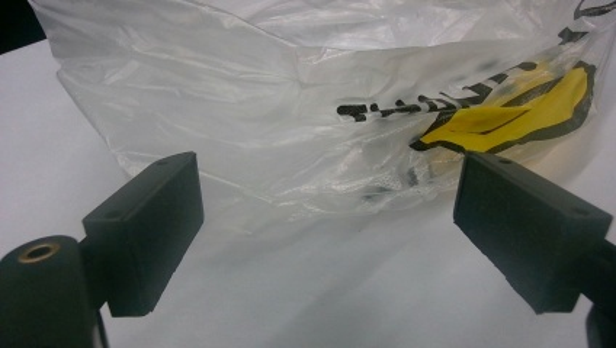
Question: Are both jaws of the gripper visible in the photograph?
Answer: Yes, both jaws of the gripper are visible.

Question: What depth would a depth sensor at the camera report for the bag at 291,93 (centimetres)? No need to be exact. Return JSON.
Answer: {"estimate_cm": 13}

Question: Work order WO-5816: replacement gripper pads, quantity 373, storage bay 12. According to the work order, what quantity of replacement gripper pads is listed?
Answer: 373 pads

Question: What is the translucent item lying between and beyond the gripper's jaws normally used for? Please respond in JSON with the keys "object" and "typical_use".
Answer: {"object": "plastic bag", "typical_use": "holding and carrying goods"}

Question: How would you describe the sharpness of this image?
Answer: The image is somewhat soft, with limited fine detail.

